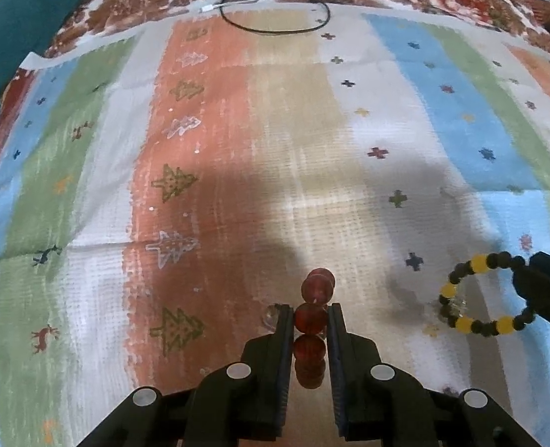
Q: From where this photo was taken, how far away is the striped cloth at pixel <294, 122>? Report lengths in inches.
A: About 11.5 inches.
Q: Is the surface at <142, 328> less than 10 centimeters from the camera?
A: No.
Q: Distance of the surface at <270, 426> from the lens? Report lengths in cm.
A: About 5.9 centimeters.
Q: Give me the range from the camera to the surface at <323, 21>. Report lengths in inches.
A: About 15.7 inches.
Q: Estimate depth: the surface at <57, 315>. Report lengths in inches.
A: About 8.0 inches.
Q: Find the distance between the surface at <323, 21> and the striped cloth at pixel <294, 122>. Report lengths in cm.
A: About 24.9 centimeters.
